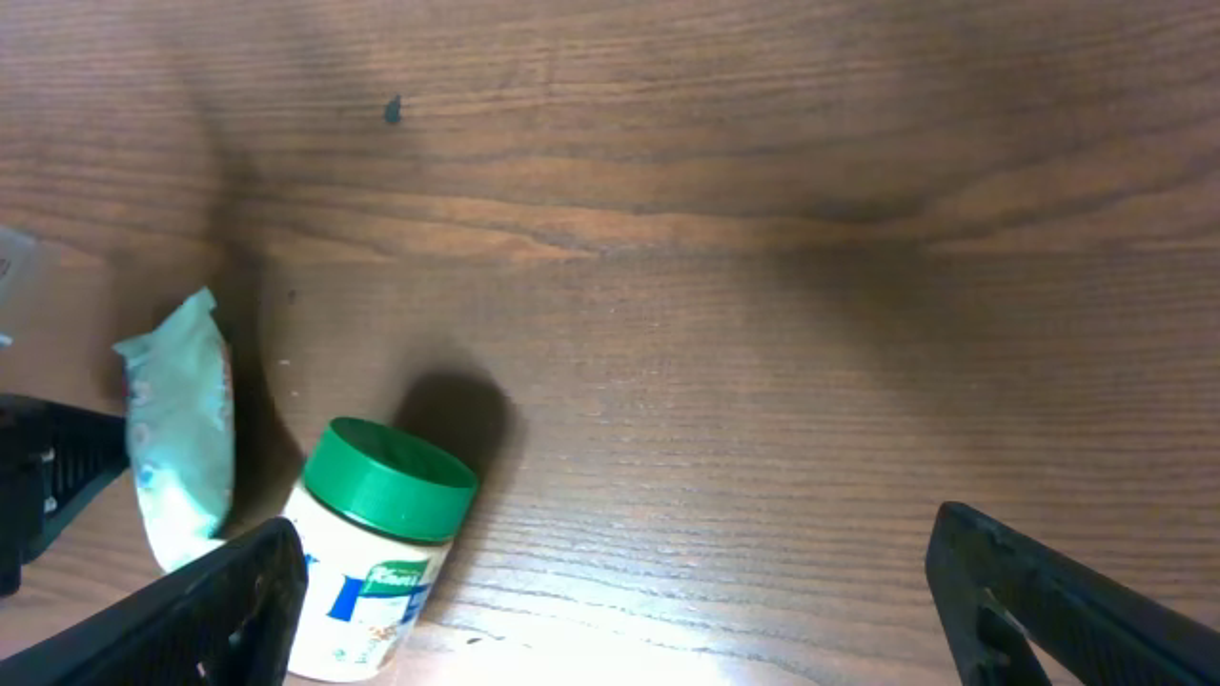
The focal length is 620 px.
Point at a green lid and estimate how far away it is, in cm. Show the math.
Position in the image: (387, 479)
Edge pixels: (320, 446), (461, 517)
Span in the image = √((461 − 320)² + (517 − 446)²) = 158 px
True span ≈ 6.1 cm
Distance = focal length × true span / span in the image = 620 × 6.1 / 158 = 23.9 cm
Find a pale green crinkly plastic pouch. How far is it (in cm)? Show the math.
Position in the image: (180, 391)
Edge pixels: (126, 437), (232, 424)
Span in the image = √((232 − 126)² + (437 − 424)²) = 107 px
True span ≈ 4.7 cm
Distance = focal length × true span / span in the image = 620 × 4.7 / 107 = 27.2 cm
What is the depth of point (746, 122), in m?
0.284
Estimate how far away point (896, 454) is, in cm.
24.9
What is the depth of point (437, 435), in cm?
29.1
